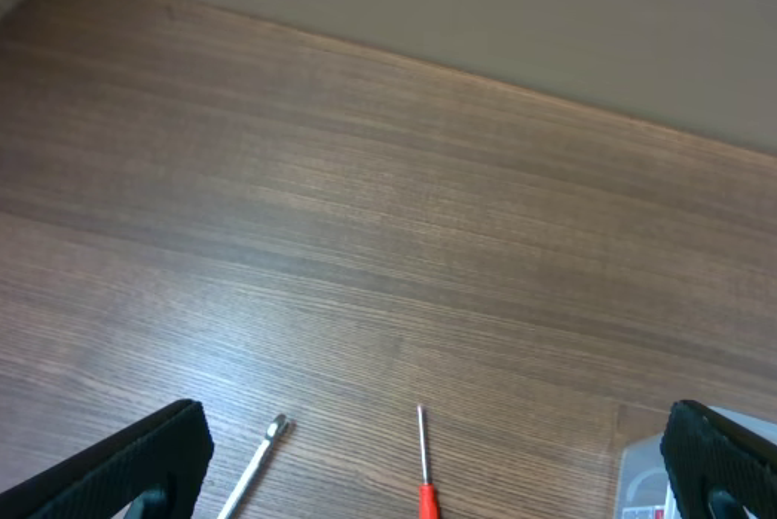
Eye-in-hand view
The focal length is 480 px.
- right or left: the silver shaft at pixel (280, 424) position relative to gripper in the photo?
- Left.
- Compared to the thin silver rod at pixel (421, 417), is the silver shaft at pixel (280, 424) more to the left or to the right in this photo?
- Left.
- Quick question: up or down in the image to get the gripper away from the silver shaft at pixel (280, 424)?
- Up.
